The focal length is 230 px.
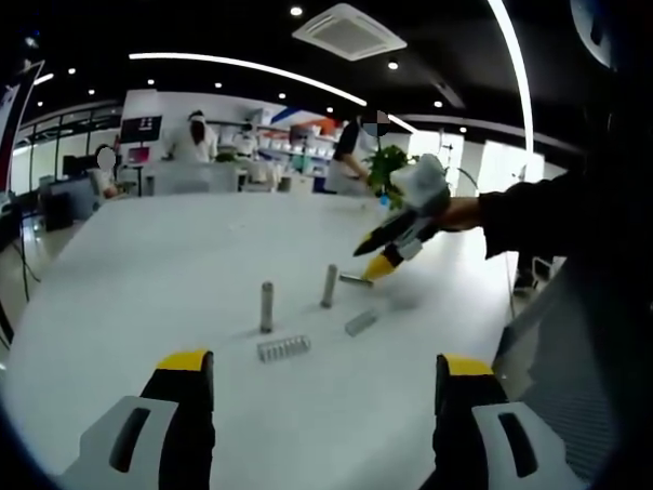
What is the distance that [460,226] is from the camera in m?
0.309

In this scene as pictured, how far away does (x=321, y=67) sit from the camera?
312.9 centimetres

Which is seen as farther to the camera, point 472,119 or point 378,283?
point 472,119

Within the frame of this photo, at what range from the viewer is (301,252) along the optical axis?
0.473m

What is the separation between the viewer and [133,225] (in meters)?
0.457

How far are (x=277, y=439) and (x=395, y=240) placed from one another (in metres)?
0.291

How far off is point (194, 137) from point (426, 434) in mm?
2666

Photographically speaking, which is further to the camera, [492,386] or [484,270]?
[484,270]

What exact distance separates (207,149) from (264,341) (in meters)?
2.543

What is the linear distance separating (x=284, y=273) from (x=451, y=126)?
17.637 ft

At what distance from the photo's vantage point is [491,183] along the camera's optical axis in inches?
140.01

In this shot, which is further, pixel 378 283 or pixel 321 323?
pixel 378 283

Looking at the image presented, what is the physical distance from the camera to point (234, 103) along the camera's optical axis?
3.921 meters

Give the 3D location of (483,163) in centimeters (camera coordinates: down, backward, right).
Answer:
(-167.0, -364.8, 318.1)

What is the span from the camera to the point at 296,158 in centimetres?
440.5

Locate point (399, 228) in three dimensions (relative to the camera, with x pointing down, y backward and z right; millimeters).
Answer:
(-27, -359, 118)

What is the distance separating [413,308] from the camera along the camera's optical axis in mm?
323
